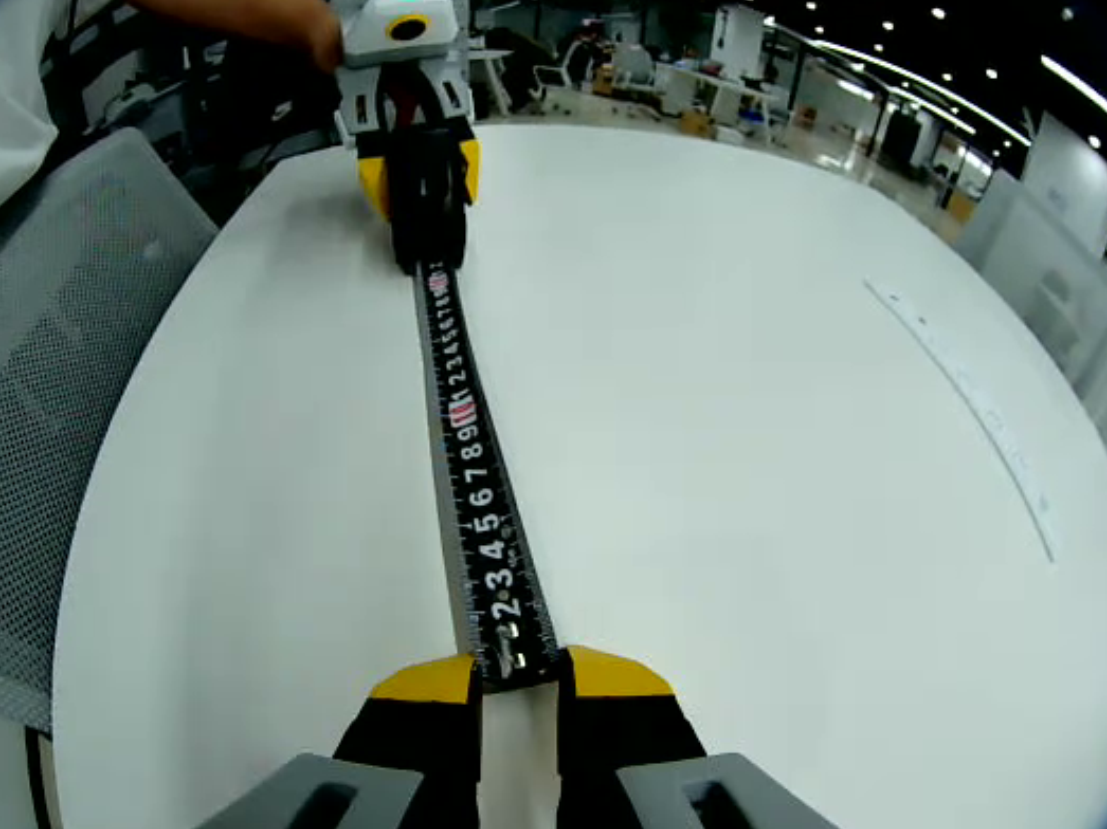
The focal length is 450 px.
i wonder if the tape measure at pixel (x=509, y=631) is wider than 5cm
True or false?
false

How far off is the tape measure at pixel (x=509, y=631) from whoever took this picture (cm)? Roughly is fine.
around 12cm

